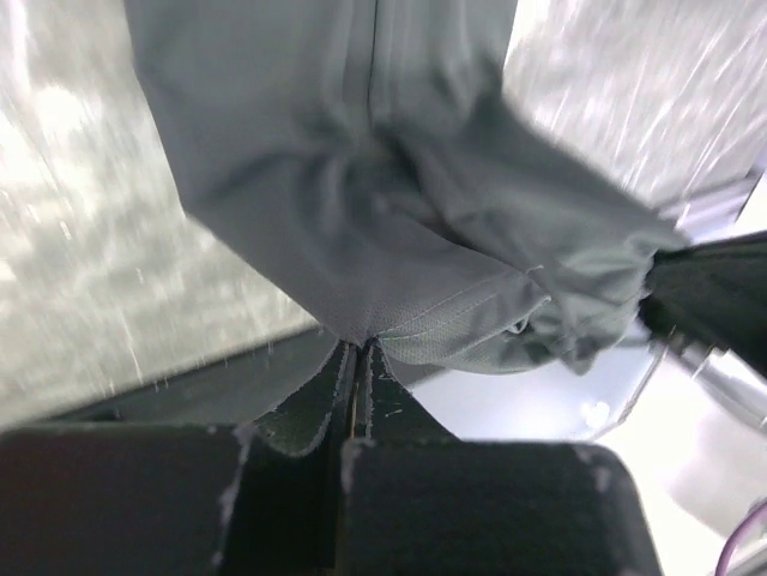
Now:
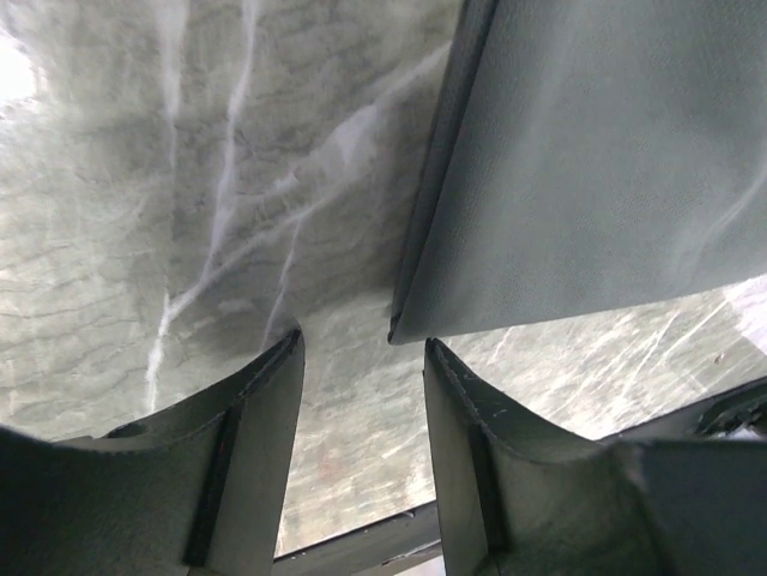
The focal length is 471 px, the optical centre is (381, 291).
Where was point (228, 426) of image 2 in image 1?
on the gripper
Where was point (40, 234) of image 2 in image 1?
out of view
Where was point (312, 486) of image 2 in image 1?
[139, 273]
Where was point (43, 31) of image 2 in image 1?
out of view
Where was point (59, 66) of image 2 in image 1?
out of view
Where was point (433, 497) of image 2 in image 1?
[285, 326]
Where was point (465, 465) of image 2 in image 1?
on the gripper
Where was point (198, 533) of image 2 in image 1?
on the gripper
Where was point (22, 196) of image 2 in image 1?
out of view
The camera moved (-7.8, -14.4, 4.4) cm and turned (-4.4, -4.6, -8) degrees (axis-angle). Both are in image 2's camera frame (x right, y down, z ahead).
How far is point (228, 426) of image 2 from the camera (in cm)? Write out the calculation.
Match in image 1: it moves with the camera, so can't triangulate
Estimated depth ≈ 8.0 cm
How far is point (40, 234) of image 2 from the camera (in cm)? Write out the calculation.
Match in image 1: out of view, so can't triangulate
Estimated depth ≈ 9.8 cm
